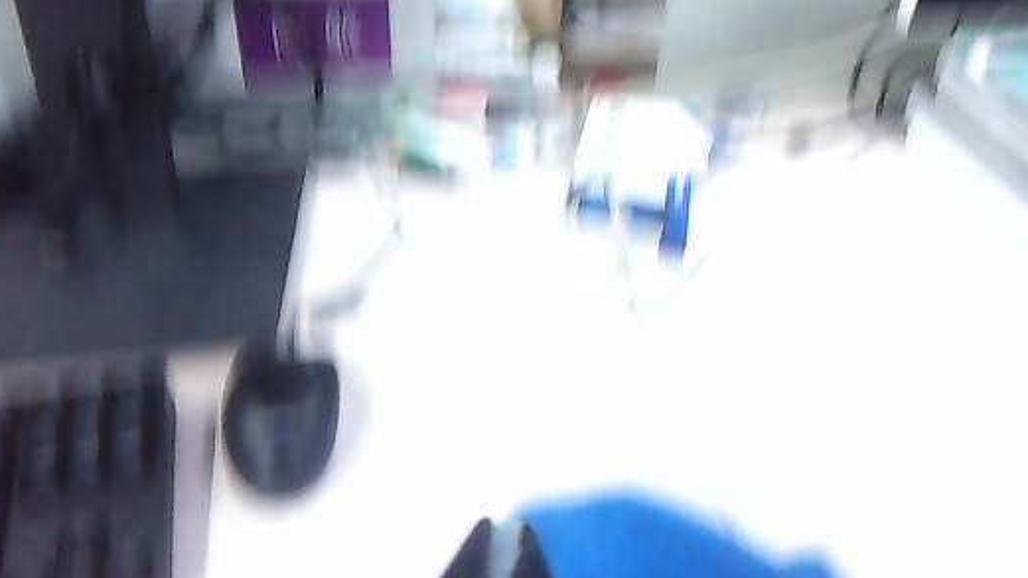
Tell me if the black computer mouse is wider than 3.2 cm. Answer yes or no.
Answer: Yes
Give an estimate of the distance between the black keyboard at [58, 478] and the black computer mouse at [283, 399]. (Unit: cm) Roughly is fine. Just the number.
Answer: 11
